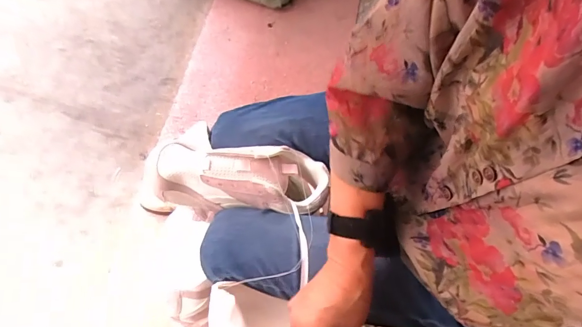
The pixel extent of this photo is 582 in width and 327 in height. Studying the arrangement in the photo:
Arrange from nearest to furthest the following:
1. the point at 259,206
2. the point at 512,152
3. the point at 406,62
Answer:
1. the point at 512,152
2. the point at 406,62
3. the point at 259,206

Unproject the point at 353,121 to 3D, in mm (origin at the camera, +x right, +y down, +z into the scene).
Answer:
(57, -38, 328)

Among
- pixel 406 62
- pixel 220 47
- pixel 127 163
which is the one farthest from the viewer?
pixel 220 47

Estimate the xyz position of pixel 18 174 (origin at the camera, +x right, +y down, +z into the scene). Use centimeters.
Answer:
(-79.1, 3.1, 110.6)

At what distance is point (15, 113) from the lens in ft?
3.928

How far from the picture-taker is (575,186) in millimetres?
195

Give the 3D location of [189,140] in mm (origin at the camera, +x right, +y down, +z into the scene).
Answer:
(-177, -40, 647)

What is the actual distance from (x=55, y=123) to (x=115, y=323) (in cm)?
65.0

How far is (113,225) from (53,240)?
6.81 inches

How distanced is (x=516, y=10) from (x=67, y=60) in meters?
1.388

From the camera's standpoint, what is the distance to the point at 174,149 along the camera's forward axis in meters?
0.498

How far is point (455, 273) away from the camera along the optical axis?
12.44 inches

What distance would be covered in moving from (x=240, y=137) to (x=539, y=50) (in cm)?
40.7

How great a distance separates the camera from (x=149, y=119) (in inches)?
44.22

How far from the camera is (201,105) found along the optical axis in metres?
1.103

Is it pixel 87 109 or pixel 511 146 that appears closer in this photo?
pixel 511 146

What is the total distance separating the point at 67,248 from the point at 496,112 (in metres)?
1.077

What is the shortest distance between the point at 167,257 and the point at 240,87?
535 millimetres

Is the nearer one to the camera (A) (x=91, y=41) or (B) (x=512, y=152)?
(B) (x=512, y=152)

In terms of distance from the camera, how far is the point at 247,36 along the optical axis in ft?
4.135

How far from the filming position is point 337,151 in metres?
0.346

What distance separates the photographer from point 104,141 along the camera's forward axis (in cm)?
111.2

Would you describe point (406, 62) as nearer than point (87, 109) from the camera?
Yes
